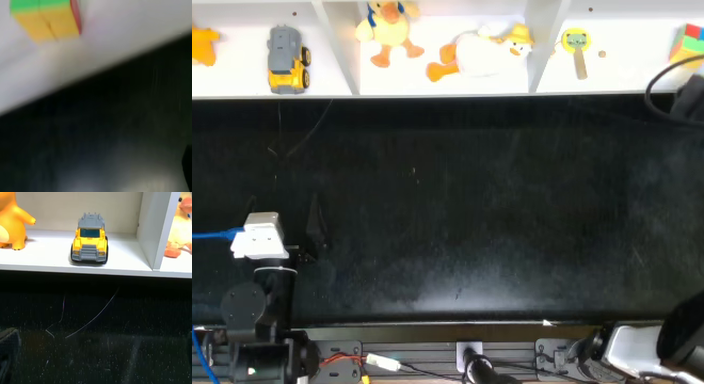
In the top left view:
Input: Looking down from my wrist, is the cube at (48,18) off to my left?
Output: Yes
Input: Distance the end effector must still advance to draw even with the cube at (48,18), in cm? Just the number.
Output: 9.6
